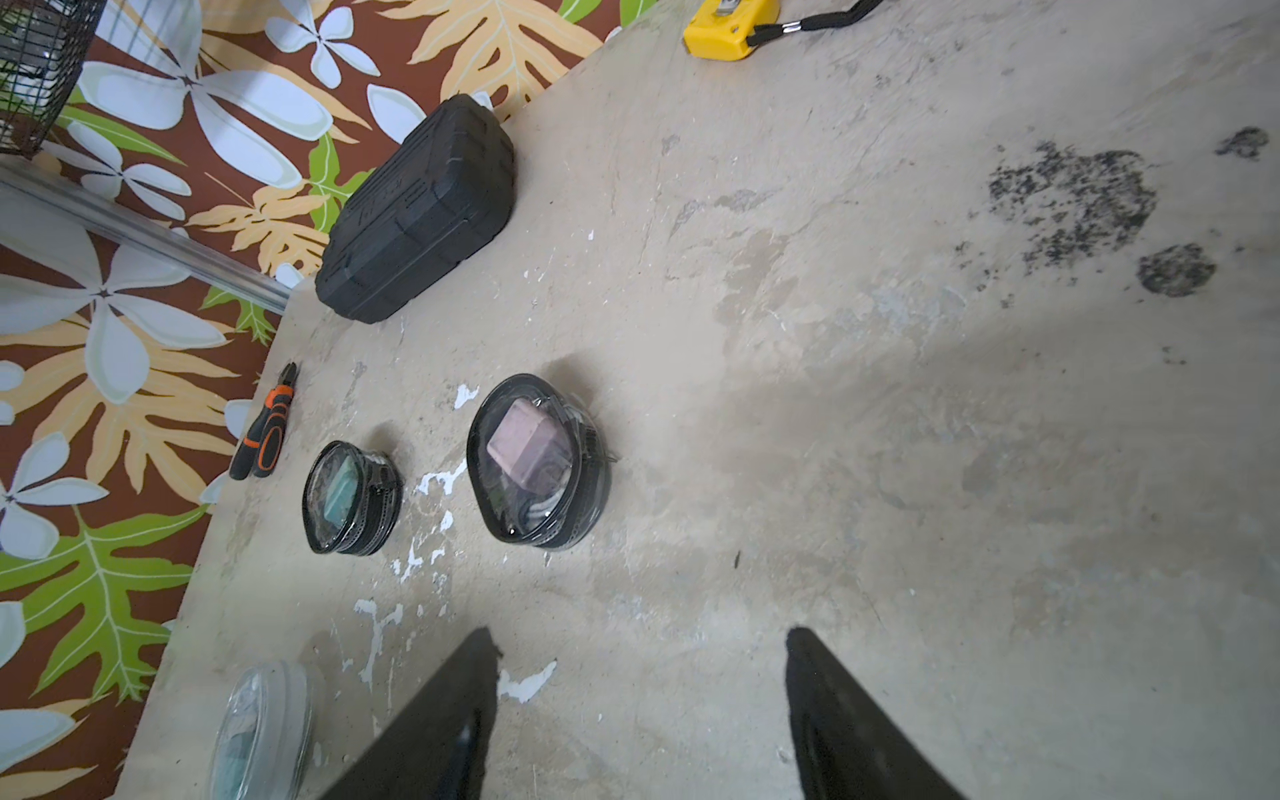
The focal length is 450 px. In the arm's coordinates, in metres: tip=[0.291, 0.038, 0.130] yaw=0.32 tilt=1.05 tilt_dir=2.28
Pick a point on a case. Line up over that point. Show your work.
Case: pixel (429, 209)
Going straight down, the gripper lands at: (801, 648)
Gap right in the image ≈ -0.252 m
Gap up in the image ≈ 0.317 m
Image right, in the arm's axes = (cos(yaw), sin(yaw)) = (cos(0.32), sin(0.32)) = (0.949, 0.315)
Image up, in the arm's axes = (-sin(yaw), cos(yaw)) = (-0.315, 0.949)
Move = gap right · image right + gap up · image up = -0.252 · (0.949, 0.315) + 0.317 · (-0.315, 0.949) = (-0.339, 0.221) m
Goal = tip + move = (0.291, 0.038) + (-0.339, 0.221) = (-0.048, 0.259) m
Distance to move = √((-0.339)² + 0.221²) = 0.405 m
Lined up before the move (within 0.02 m)? 0.405 ≥ 0.02, so no
